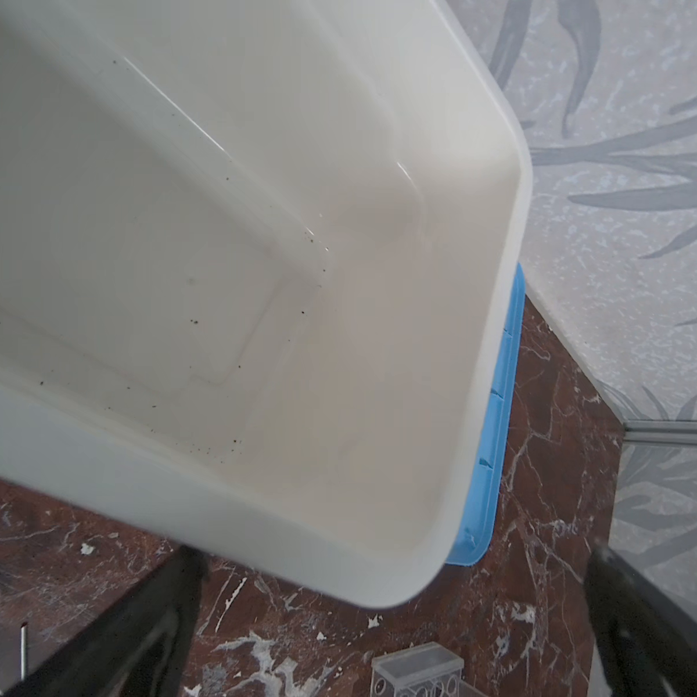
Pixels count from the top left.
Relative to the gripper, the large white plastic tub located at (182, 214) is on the left.
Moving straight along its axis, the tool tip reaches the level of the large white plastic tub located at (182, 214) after 8 in.
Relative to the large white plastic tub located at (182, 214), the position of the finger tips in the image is lower.
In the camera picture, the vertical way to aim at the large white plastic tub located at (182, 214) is up.
